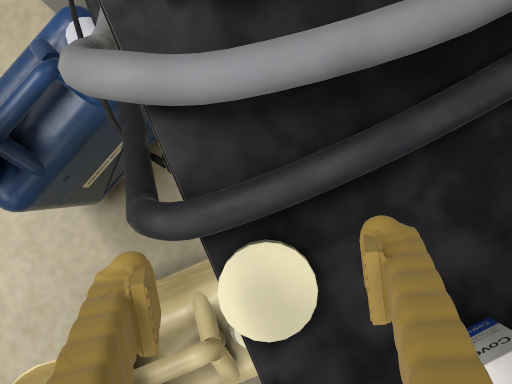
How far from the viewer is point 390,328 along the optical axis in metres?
0.345

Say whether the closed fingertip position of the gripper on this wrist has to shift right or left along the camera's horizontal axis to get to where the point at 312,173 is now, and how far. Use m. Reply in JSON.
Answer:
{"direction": "right", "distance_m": 0.036}

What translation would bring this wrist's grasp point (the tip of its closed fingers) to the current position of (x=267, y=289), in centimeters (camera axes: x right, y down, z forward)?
(0.7, 2.8, 10.1)

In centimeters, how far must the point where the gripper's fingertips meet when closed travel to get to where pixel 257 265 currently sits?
10.2

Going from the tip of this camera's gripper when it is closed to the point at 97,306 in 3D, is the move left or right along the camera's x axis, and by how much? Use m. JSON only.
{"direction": "left", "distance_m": 0.063}

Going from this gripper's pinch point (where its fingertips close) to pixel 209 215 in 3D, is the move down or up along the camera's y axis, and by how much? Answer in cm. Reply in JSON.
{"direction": "up", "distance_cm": 2.5}

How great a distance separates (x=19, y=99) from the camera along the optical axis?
69.1 cm

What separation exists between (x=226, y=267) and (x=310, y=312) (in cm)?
6.8

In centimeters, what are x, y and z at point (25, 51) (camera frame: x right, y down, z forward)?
(-37.5, -22.9, 75.7)

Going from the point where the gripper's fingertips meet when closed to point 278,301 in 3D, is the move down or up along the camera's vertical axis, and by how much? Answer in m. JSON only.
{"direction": "down", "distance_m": 0.037}

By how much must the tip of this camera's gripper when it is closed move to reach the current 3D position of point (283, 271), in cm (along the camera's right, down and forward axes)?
(1.8, 1.5, 10.1)

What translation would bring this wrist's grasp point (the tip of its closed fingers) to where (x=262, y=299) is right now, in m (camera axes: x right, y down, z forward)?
(0.003, 0.035, 0.101)

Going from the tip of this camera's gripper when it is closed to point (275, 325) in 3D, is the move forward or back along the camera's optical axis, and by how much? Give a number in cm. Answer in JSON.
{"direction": "forward", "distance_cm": 10.1}

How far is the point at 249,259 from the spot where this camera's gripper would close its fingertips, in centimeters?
10.1

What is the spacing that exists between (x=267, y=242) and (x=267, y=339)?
0.069 m

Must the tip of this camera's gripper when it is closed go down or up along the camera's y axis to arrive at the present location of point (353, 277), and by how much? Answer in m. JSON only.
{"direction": "down", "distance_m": 0.022}

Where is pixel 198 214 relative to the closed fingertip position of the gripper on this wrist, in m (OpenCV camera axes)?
(-0.040, -0.026, 0.084)

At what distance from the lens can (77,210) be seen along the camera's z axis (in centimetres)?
115.8

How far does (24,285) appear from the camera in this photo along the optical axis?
1164 millimetres

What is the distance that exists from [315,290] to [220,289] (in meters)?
0.068
